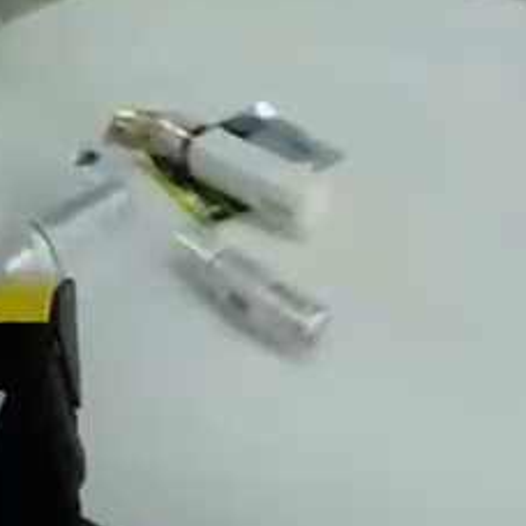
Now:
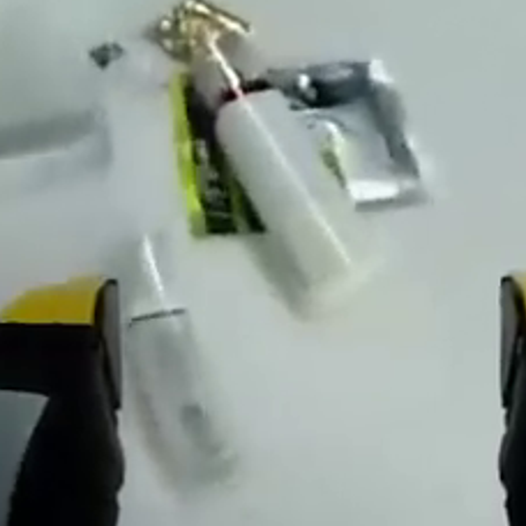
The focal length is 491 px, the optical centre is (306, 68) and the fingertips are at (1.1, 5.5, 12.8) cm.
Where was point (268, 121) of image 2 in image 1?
[219, 146]
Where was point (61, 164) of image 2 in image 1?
[108, 213]
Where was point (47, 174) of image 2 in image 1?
[102, 222]
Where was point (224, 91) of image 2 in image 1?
[183, 141]
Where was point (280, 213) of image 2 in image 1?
[256, 186]
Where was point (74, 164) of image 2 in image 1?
[113, 213]
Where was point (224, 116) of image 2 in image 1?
[192, 155]
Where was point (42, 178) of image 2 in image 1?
[95, 231]
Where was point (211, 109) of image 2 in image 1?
[179, 160]
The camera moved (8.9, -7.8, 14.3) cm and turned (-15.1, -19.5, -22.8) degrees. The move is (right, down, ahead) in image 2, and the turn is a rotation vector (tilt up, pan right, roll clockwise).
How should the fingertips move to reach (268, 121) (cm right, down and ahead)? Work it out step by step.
Same point in image 1: (219, 146)
Lens distortion: small
With the camera's turn undone = (219, 146) rotated by (15.1, 19.5, 22.8) degrees = (387, 12)
Disparity in x = 387 - 268 = 119 px
Pixels from centre = 387 - 306 = 81 px
Depth = (focal length * move right - pixels from centre * move ahead) / disparity = (491 * 8.9 - 81 * 14.3) / 119 = (4369.9 - 1158.3) / 119 = 3211.6 / 119 = 27.0 cm
Right of the camera = (x - centre x) * depth / focal length = (268 - 306) * 27.0 / 491 = -2.1 cm
Down from the camera = (y - centre y) * depth / focal length = (121 - 68) * 27.0 / 491 = 2.9 cm
From the fingertips = (right, down, depth) - fingertips = (-2.1, 2.9, 27.0) - (1.1, 5.5, 12.8) = (-3.2, -2.6, 14.2) cm
Would closing now pinch that exact spot? no
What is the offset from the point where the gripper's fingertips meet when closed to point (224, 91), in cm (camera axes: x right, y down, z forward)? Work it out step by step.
Same point in image 1: (183, 141)
Lens distortion: small
With the camera's turn undone = (183, 141) rotated by (15.1, 19.5, 22.8) degrees = (357, -7)
Disparity in x = 357 - 224 = 133 px
Pixels from centre = 357 - 306 = 51 px
Depth = (focal length * move right - pixels from centre * move ahead) / disparity = (491 * 8.9 - 51 * 14.3) / 133 = (4369.9 - 729.3) / 133 = 3640.6 / 133 = 27.4 cm
Right of the camera = (x - centre x) * depth / focal length = (224 - 306) * 27.4 / 491 = -4.6 cm
Down from the camera = (y - centre y) * depth / focal length = (91 - 68) * 27.4 / 491 = 1.3 cm
From the fingertips = (right, down, depth) - fingertips = (-4.6, 1.3, 27.4) - (1.1, 5.5, 12.8) = (-5.7, -4.2, 14.6) cm
Would closing now pinch that exact spot? no
